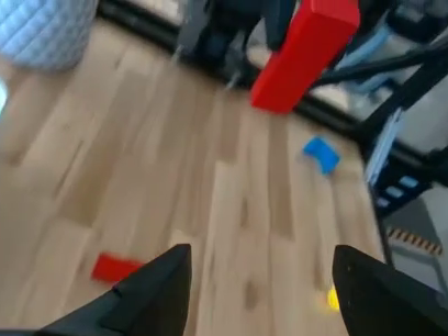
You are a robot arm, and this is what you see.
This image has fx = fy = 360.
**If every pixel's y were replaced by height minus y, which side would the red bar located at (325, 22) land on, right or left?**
right

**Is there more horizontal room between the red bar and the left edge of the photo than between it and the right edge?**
yes

